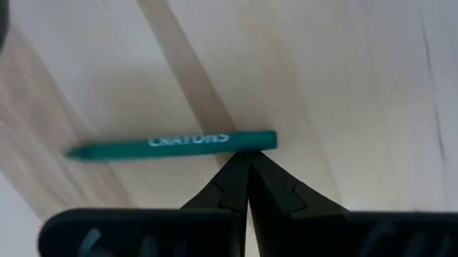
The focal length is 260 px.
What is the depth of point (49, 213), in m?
0.12
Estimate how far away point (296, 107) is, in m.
0.10
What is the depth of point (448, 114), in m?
0.10
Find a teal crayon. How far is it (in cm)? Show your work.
Location: (197, 145)
Edge pixels: (65, 153), (276, 139)
Apparent size = sqrt((276 - 65)^2 + (153 - 139)^2) = 211 px
Physical size: about 8.6 cm
Depth = focal length * physical size / apparent size = 260 * 8.6 / 211 = 10.6 cm
